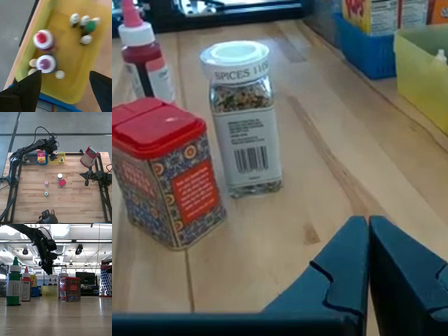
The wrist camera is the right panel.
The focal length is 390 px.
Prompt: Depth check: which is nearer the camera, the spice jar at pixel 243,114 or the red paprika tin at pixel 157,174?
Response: Of the red paprika tin at pixel 157,174 and the spice jar at pixel 243,114, the one nearer the lens is the red paprika tin.

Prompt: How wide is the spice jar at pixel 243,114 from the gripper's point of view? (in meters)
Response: The spice jar at pixel 243,114 measures 0.041 meters across.

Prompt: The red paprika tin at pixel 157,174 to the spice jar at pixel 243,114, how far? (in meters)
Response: The segment joining the red paprika tin at pixel 157,174 and the spice jar at pixel 243,114 has a length of 0.068 meters.

